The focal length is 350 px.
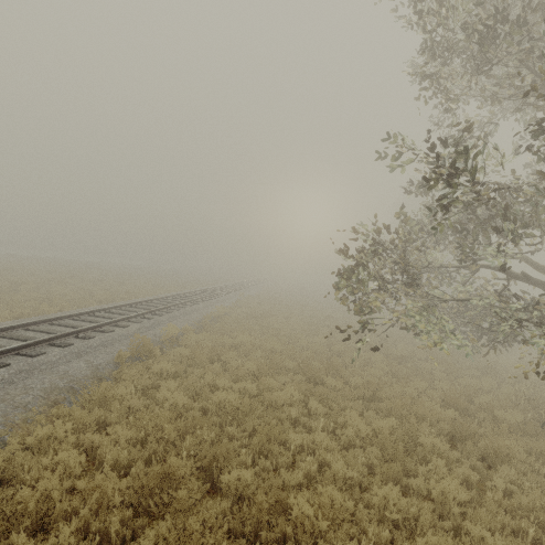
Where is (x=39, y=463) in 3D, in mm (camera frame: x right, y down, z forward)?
(-3525, 2911, 5671)

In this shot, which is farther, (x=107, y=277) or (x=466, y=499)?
(x=107, y=277)

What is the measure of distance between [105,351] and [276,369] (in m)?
5.16

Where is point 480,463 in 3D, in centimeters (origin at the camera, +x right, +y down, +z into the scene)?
(451, 413, 736)

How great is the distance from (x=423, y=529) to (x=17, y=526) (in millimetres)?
5356

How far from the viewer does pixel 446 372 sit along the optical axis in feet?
46.7

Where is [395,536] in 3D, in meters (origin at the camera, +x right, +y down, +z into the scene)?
(1.69, 3.61, 4.75)

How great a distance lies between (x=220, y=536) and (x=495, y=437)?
7107 millimetres

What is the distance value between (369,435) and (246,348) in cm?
662

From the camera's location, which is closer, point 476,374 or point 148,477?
point 148,477

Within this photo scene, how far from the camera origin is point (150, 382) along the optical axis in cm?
923

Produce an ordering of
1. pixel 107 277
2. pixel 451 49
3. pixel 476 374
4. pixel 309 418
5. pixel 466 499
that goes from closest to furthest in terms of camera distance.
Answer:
pixel 466 499
pixel 451 49
pixel 309 418
pixel 476 374
pixel 107 277

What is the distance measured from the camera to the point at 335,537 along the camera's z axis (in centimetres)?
468

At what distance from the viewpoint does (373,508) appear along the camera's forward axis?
18.3ft

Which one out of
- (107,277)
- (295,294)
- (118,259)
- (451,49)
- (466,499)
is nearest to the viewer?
(466,499)

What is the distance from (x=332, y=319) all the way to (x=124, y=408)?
62.4 feet

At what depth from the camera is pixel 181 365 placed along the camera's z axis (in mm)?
11098

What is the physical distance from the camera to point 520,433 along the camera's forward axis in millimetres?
8316

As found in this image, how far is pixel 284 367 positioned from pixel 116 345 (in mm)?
5420

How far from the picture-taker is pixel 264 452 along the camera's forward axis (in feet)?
22.0

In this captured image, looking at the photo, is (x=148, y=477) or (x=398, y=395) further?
(x=398, y=395)

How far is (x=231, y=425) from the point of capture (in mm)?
8045

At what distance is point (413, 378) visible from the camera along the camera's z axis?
13.1 meters
